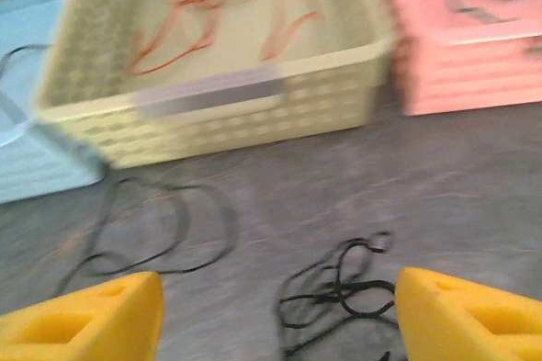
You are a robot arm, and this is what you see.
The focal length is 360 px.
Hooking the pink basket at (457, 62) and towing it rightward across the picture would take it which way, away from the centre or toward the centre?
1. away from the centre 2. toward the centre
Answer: 1
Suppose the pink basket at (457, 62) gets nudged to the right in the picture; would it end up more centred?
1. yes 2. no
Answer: 2
